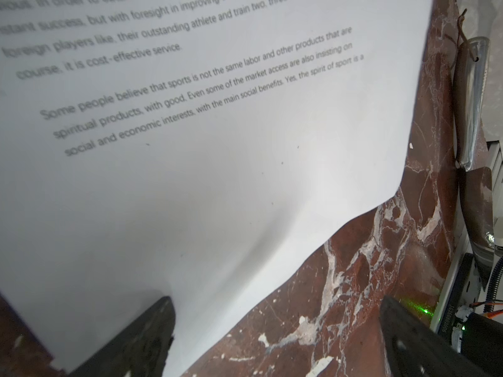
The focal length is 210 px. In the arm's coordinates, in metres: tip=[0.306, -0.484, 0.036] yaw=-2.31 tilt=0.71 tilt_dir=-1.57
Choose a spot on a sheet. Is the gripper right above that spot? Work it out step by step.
Sheet: pixel (189, 135)
Spot straight below the gripper: (246, 285)
Gap right in the image ≈ -0.029 m
Gap up in the image ≈ 0.074 m
Image right, in the arm's axes = (cos(yaw), sin(yaw)) = (cos(-2.31), sin(-2.31)) = (-0.674, -0.739)
Image up, in the arm's axes = (-sin(yaw), cos(yaw)) = (0.739, -0.674)
Move = gap right · image right + gap up · image up = -0.029 · (-0.674, -0.739) + 0.074 · (0.739, -0.674) = (0.074, -0.028) m
New position = tip + move = (0.306, -0.484) + (0.074, -0.028) = (0.380, -0.512) m
Length of the move = √(0.074² + (-0.028)²) = 0.079 m
Lined up (within 0.02 m)? 0.079 ≥ 0.02, so no
